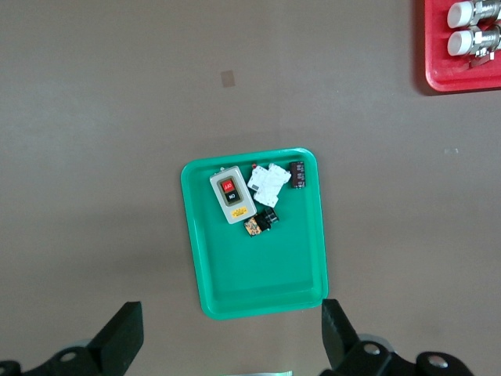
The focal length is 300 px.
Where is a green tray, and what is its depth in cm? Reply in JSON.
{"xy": [272, 272], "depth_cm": 64.0}
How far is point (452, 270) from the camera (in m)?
0.657
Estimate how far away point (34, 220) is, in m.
0.606
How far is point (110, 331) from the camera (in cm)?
12.1
